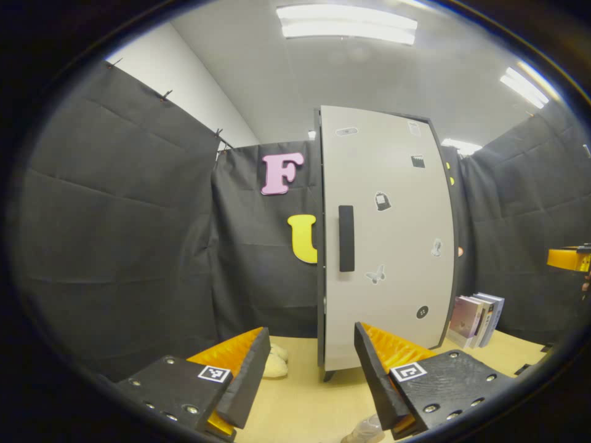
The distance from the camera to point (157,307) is 68.5 cm.
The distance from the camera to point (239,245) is 116.3 cm.
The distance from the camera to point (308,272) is 105.5 cm.
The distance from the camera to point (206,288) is 104.7 cm.
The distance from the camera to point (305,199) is 126.3 cm.
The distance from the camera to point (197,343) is 81.7 cm.
